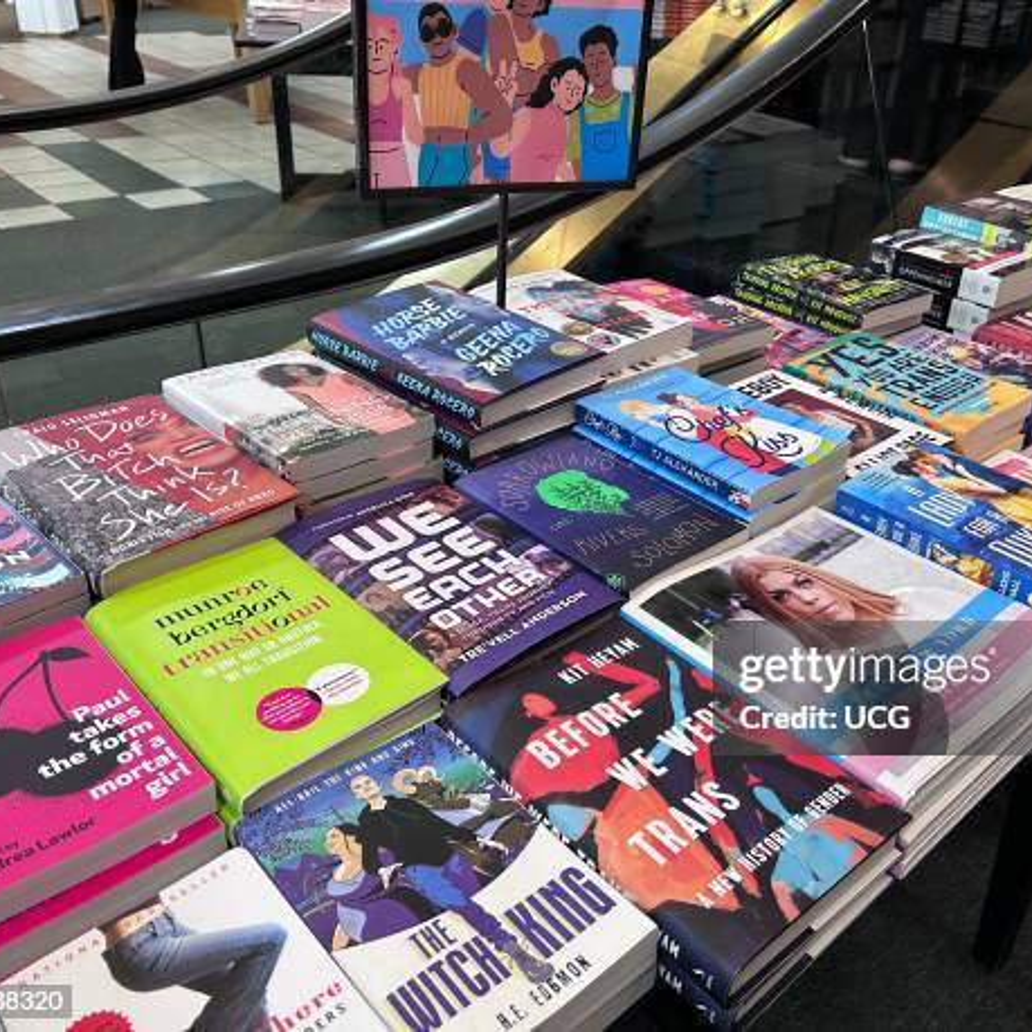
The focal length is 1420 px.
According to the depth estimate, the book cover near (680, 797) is 30 in from the camera.
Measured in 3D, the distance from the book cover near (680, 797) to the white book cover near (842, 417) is 17 in.
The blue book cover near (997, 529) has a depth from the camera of 38 in.
